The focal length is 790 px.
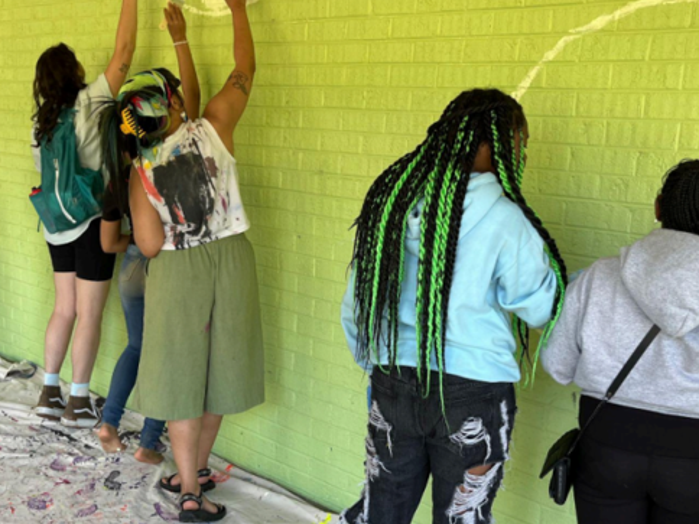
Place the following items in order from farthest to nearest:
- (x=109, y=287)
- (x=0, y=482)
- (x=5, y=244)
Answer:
(x=5, y=244) > (x=109, y=287) > (x=0, y=482)

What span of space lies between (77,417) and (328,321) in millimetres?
1597

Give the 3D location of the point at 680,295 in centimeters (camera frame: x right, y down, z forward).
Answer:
(71, 7, 173)

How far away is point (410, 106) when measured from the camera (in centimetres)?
273

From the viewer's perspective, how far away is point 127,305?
349 cm

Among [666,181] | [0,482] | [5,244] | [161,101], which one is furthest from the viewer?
[5,244]

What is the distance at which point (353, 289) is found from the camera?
2.14m

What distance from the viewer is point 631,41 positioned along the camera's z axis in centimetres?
219

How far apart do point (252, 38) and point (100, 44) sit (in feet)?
3.85

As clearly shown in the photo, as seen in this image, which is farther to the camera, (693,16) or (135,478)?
(135,478)

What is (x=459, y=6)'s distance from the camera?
8.37 feet

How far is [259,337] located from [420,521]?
3.02 feet

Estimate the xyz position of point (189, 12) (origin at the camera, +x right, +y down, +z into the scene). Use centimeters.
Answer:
(-71, -110, 348)

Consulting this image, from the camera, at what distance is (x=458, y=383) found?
2000mm

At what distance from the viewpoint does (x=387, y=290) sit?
203 centimetres

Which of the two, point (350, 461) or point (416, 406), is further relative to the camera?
point (350, 461)

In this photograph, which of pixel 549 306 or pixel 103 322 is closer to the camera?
pixel 549 306

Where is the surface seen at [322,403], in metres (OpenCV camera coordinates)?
(-0.11, 0.57, 3.18)

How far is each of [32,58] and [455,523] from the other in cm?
360

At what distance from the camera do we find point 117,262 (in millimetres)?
4045

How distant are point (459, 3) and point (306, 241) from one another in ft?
3.60

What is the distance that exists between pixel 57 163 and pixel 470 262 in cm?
241

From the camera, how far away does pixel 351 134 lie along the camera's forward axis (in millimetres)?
2930
